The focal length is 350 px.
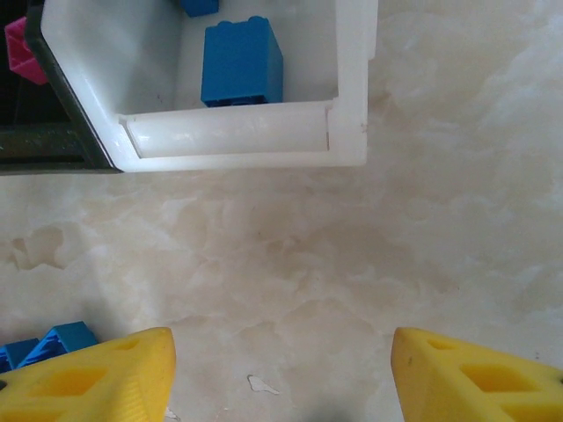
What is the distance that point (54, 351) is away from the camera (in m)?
0.178

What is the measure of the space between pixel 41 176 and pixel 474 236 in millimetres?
255

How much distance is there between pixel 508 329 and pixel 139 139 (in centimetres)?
18.4

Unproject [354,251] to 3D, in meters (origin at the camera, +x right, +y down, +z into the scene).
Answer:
(0.035, 0.018, 0.167)

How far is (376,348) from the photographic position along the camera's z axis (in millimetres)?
158

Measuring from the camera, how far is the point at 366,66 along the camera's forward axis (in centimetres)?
12.2

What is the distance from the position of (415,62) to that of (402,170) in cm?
5.7

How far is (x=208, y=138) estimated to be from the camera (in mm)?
153

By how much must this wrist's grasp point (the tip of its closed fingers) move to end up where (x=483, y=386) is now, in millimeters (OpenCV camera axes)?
(42, 1, -21)

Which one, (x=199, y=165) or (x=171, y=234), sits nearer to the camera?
(x=199, y=165)

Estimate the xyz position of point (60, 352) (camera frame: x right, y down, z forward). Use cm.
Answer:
(-11.5, 7.2, 17.8)

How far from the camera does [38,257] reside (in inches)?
8.41

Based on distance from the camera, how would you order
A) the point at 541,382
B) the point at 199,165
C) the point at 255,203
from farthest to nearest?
the point at 255,203
the point at 199,165
the point at 541,382

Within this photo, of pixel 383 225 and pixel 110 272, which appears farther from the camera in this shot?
pixel 110 272

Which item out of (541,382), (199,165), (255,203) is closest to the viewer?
(541,382)

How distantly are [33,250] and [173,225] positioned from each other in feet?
0.325

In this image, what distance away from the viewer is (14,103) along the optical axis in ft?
0.753

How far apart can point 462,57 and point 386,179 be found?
7.1 centimetres

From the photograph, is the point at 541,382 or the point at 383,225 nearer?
the point at 541,382

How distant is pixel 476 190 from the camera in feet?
0.518

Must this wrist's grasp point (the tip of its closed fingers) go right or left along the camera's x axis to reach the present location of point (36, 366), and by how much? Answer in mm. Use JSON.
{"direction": "left", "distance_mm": 50}

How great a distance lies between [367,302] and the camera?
162mm

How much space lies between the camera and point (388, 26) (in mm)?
180

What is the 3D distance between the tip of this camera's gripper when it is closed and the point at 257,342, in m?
0.085

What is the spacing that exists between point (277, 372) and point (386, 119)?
136 millimetres

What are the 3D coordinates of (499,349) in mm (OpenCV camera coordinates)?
(93, 58, 146)

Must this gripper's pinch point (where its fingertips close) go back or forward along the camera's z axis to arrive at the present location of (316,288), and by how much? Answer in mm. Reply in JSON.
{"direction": "forward", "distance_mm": 76}
